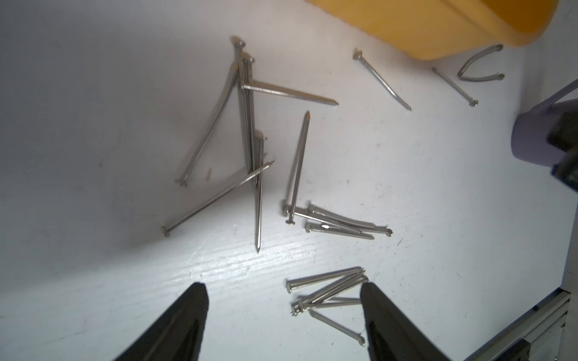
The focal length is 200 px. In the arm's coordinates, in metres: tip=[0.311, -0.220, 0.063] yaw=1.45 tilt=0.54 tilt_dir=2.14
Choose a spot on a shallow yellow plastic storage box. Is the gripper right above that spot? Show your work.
Shallow yellow plastic storage box: pixel (432, 29)
Going straight down, the gripper lands at: (256, 245)
Offset right in the picture: about 0.107 m
Offset up in the picture: about 0.133 m
Picture right, in the arm's axes = (cos(yaw), sin(yaw)) = (cos(1.45), sin(1.45)) = (0.121, 0.993)
Picture up, in the arm's axes = (-sin(yaw), cos(yaw)) = (-0.993, 0.121)
Move = offset right * picture right + offset up * picture up = 0.107 * (0.121, 0.993) + 0.133 * (-0.993, 0.121) = (-0.119, 0.122) m
Target = tip + move = (0.311, -0.220) + (-0.119, 0.122) = (0.192, -0.098) m
Distance to move = sqrt((-0.119)^2 + 0.122^2) = 0.170 m
Lined up (within 0.02 m)? 0.170 >= 0.02, so no
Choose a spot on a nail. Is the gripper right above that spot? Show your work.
Nail: pixel (358, 57)
Going straight down, the gripper lands at: (256, 245)
Offset right in the picture: about 0.079 m
Offset up in the picture: about 0.124 m
Picture right, in the arm's axes = (cos(yaw), sin(yaw)) = (cos(1.45), sin(1.45)) = (0.121, 0.993)
Picture up, in the arm's axes = (-sin(yaw), cos(yaw)) = (-0.993, 0.121)
Move = offset right * picture right + offset up * picture up = 0.079 * (0.121, 0.993) + 0.124 * (-0.993, 0.121) = (-0.114, 0.093) m
Target = tip + move = (0.311, -0.220) + (-0.114, 0.093) = (0.197, -0.127) m
Distance to move = sqrt((-0.114)^2 + 0.093^2) = 0.147 m
Lined up (within 0.02 m)? 0.147 >= 0.02, so no
